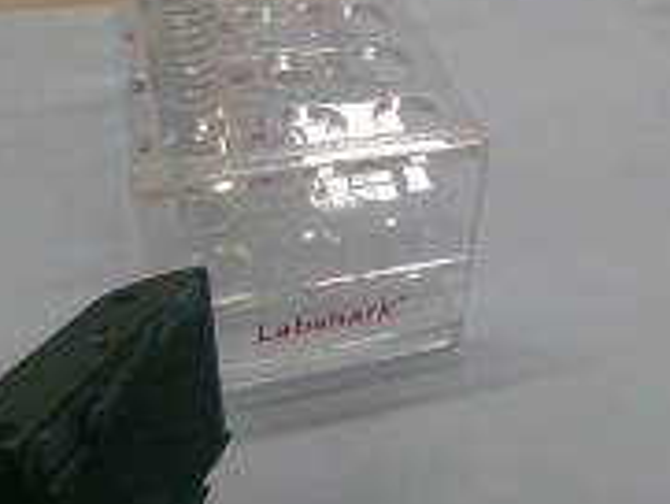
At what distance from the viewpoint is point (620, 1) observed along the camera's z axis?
1.277ft

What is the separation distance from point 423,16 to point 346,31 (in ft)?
0.535

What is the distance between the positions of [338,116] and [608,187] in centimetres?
13.5

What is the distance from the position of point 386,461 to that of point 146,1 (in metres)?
0.121

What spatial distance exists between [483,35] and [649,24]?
0.086 m

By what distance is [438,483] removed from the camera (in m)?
0.200

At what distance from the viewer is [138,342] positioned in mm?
83

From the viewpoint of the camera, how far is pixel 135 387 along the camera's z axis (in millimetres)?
79

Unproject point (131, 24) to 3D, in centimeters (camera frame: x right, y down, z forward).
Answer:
(-5.2, -5.9, 22.6)

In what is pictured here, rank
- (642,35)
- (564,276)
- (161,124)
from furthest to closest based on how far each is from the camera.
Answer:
(642,35)
(564,276)
(161,124)

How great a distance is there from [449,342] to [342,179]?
0.217 feet

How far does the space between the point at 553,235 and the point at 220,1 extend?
12.6cm

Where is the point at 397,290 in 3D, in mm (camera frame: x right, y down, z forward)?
(17, 10, 214)

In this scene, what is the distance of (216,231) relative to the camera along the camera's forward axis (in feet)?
0.642

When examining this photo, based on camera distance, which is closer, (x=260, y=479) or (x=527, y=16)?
(x=260, y=479)

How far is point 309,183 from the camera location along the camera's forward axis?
0.622 ft

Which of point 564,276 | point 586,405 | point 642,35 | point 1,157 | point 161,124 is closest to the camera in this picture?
point 161,124

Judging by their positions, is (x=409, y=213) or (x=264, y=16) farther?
(x=264, y=16)

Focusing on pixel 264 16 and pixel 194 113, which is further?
pixel 264 16

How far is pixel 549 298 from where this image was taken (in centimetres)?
24.6

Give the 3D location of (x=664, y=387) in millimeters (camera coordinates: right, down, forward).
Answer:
(95, 39, 220)

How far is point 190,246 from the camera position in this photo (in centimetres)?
19.9

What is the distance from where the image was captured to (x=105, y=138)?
0.308m
